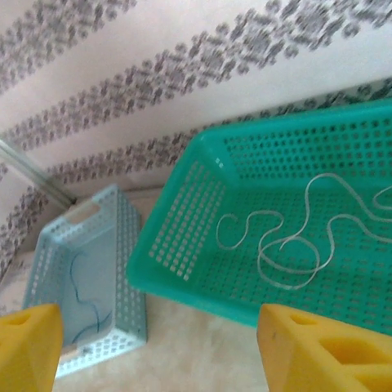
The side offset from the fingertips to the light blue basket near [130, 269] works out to 3.5 centimeters to the left.
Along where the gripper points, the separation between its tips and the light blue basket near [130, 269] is 25.9 centimeters.
